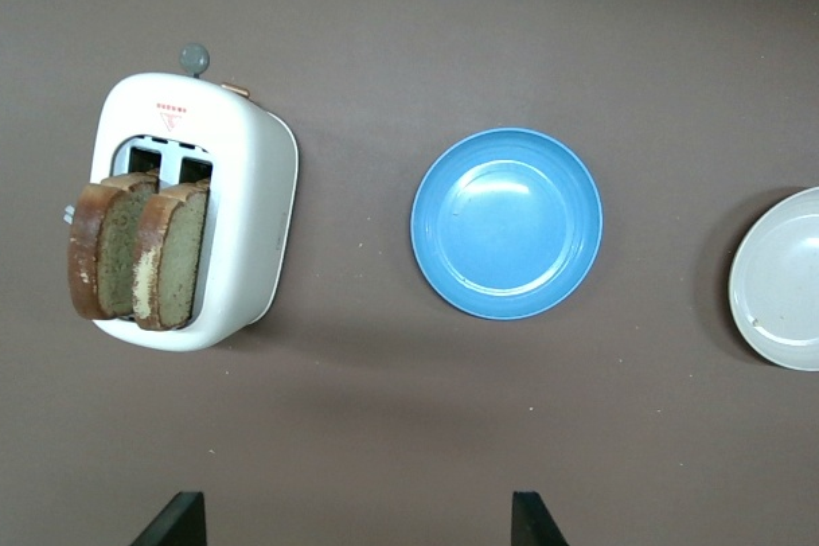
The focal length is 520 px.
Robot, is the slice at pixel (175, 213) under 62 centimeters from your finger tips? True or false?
True

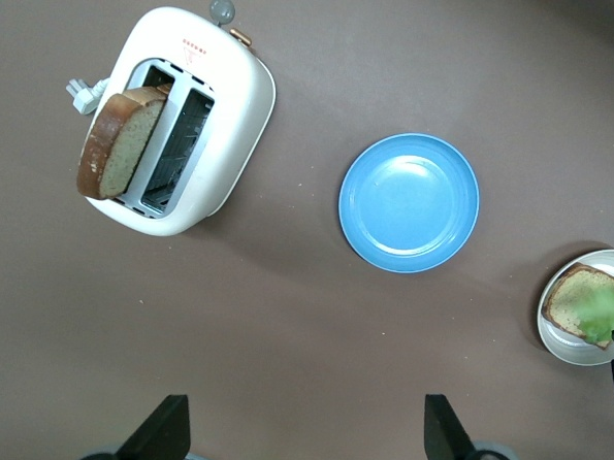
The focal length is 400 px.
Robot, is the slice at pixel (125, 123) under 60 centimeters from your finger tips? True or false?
True

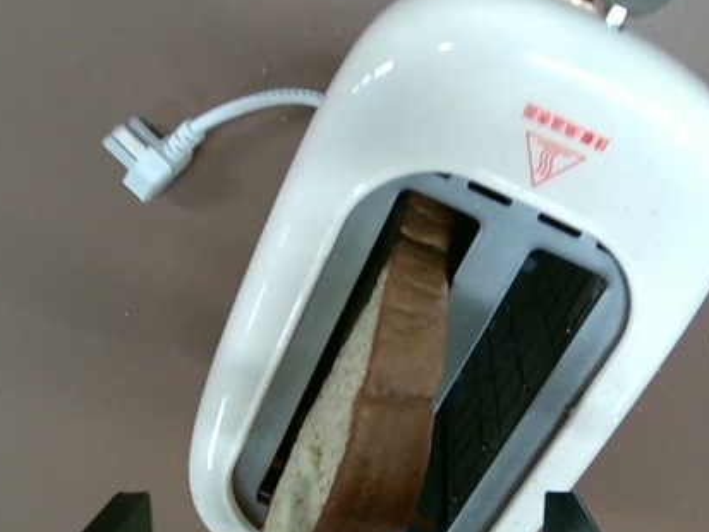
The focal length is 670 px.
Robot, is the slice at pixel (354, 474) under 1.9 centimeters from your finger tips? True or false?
False

